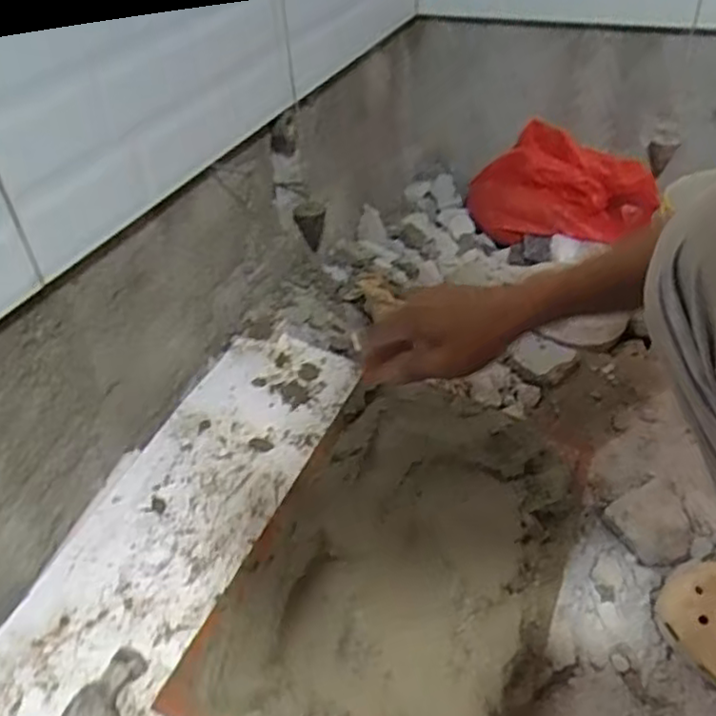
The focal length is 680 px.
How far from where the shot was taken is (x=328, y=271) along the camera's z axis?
0.94 m

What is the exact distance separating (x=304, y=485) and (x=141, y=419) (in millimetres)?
193

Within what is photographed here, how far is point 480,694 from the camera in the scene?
50.3cm

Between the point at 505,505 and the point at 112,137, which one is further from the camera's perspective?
the point at 505,505

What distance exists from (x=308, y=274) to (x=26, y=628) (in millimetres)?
533

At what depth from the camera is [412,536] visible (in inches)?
23.59

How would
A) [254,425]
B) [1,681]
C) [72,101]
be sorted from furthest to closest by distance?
[254,425]
[1,681]
[72,101]

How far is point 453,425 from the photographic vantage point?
681mm

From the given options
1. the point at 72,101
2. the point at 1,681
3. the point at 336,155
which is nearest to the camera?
the point at 72,101

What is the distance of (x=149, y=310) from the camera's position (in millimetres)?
669

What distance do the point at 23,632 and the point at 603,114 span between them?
3.372 feet

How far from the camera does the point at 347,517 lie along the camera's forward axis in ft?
1.95

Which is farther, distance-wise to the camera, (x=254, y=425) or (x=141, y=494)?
(x=254, y=425)

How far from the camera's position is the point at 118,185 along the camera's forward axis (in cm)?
66.7

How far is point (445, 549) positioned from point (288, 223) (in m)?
0.51

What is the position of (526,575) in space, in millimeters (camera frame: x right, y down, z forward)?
(142, 184, 577)

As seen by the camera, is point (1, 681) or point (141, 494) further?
point (141, 494)

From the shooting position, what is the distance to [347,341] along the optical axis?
0.83 m

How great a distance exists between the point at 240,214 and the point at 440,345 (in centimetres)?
36.6

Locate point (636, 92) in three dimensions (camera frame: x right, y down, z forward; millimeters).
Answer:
(433, -412, 1063)

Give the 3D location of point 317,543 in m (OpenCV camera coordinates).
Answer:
(-0.033, 0.153, 0.565)

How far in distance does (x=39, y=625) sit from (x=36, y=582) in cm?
3.9

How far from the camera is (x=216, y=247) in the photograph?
755 millimetres
